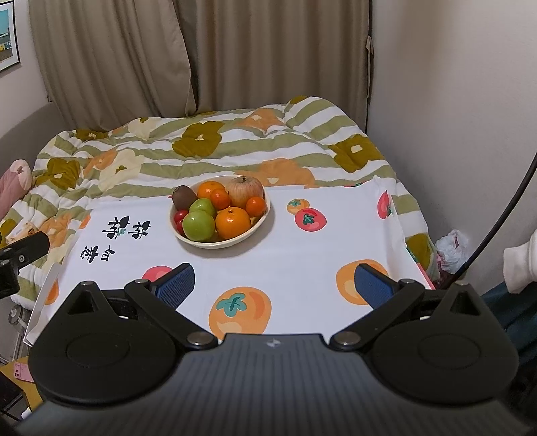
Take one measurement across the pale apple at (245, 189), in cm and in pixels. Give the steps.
Actual size ≈ 6.3 cm
Edges: (229, 196), (260, 183)
Size in the image = √((260 − 229)² + (196 − 183)²) = 34 px
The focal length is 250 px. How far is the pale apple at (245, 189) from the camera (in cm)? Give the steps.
Distance from the camera = focal length × actual size ÷ size in the image = 250 × 6.3 ÷ 34 = 46.3 cm
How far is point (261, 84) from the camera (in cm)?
135.9
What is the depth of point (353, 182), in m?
0.831
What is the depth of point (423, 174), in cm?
94.3
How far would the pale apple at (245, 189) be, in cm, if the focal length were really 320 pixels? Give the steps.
Distance from the camera = focal length × actual size ÷ size in the image = 320 × 6.3 ÷ 34 = 59.3 cm
